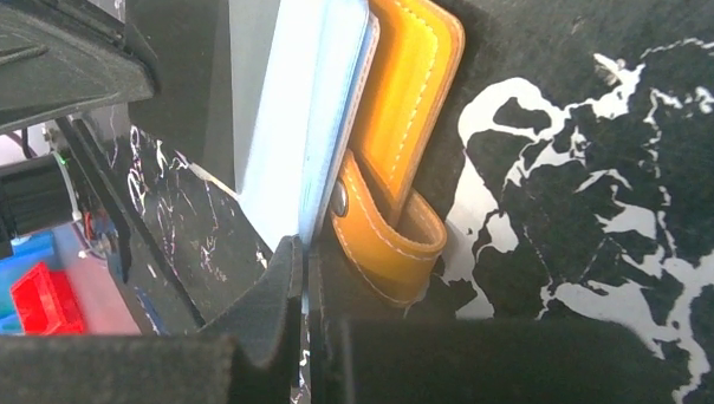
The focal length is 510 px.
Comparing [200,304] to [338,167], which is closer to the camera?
[338,167]

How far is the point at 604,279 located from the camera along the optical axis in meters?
0.092

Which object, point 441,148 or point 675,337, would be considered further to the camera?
point 441,148

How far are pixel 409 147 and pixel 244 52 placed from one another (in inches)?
2.34

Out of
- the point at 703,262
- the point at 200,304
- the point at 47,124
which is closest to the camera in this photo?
the point at 703,262

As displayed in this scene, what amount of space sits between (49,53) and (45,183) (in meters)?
0.287

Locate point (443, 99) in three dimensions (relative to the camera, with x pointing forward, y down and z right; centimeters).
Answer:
(10.1, -2.0, 1.7)

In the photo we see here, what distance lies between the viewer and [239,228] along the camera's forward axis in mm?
204

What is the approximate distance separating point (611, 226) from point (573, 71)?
2.6 centimetres

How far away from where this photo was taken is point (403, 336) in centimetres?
3.4

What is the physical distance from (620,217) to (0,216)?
0.432 meters

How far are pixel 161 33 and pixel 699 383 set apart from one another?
167 millimetres

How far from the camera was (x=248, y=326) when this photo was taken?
0.263ft

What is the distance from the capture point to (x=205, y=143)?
17.2cm

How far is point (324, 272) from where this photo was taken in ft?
0.359

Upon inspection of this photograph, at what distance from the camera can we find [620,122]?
0.081 meters

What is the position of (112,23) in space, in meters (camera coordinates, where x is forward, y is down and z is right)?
(0.163, -0.060, -0.082)

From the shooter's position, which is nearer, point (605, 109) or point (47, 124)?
point (605, 109)

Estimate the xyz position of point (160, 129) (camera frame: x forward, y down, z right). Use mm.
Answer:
(193, -28, -77)

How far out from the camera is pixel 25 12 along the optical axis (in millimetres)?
145

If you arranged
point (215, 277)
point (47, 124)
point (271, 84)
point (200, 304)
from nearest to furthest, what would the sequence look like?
point (271, 84) < point (215, 277) < point (200, 304) < point (47, 124)

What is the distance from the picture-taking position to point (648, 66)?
76 mm

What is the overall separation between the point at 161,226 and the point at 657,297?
261 millimetres
